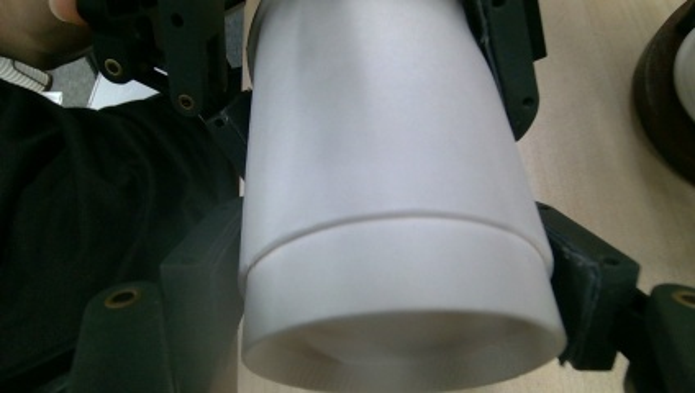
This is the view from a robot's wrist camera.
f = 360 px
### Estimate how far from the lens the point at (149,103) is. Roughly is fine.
I'd say 31 cm.

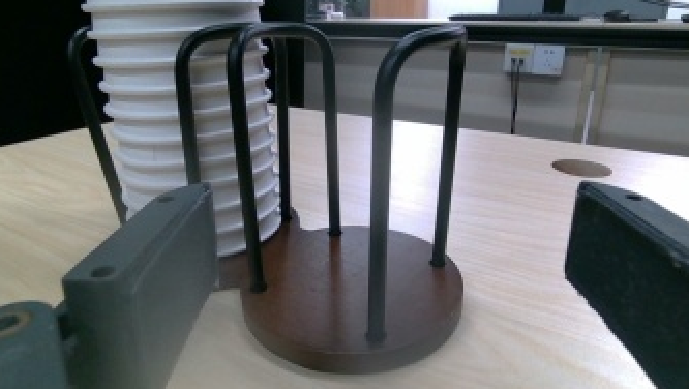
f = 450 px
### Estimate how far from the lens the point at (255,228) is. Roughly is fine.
I'd say 21 cm.

